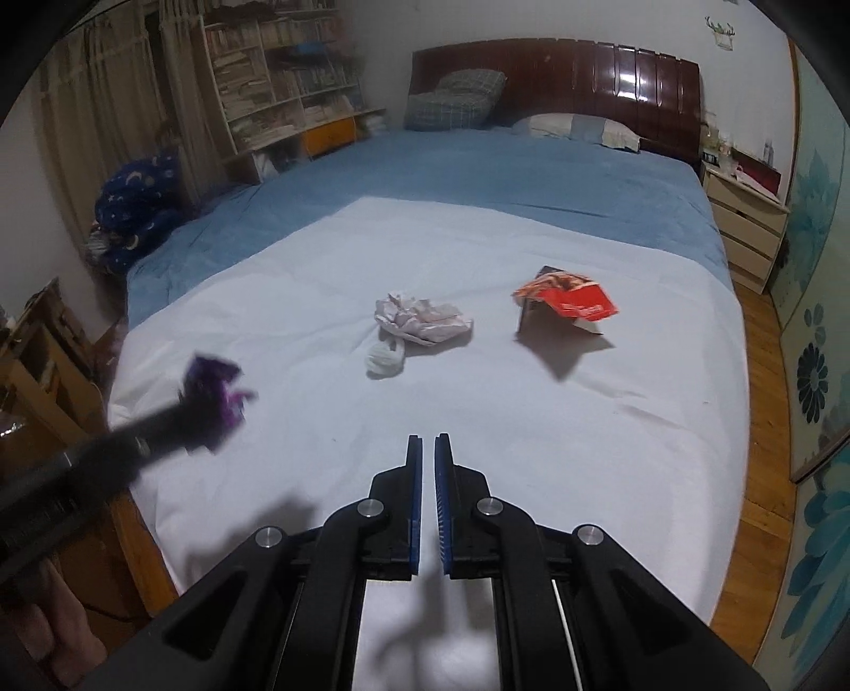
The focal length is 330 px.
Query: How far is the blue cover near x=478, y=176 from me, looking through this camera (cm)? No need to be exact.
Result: 76
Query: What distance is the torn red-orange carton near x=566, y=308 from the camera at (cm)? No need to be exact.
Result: 26
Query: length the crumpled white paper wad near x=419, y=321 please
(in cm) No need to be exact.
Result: 10
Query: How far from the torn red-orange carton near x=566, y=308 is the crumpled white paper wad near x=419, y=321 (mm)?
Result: 132
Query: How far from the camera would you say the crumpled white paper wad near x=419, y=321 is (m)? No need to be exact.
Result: 0.30
